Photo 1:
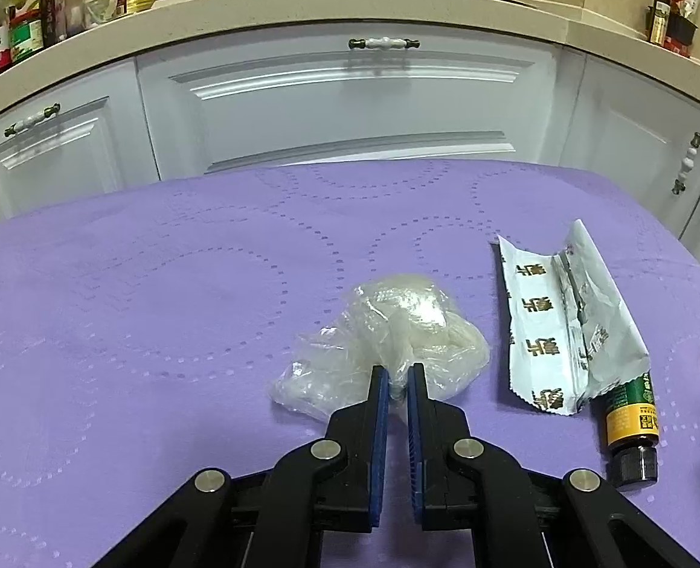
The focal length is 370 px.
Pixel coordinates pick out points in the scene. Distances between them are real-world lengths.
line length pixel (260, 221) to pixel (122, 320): 4.5 inches
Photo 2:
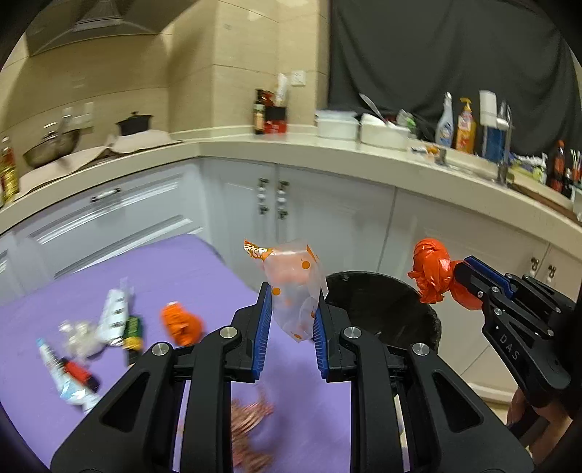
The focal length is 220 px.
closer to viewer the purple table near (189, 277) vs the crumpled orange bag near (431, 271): the crumpled orange bag
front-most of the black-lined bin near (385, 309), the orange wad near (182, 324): the orange wad
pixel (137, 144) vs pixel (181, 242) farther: pixel (137, 144)
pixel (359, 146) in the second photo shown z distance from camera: 22.8 inches
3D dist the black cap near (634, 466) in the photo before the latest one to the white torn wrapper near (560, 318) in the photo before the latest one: 3.5 inches
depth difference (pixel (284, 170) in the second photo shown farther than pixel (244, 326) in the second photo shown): 21.2 inches
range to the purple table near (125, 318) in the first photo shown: 7.4 inches
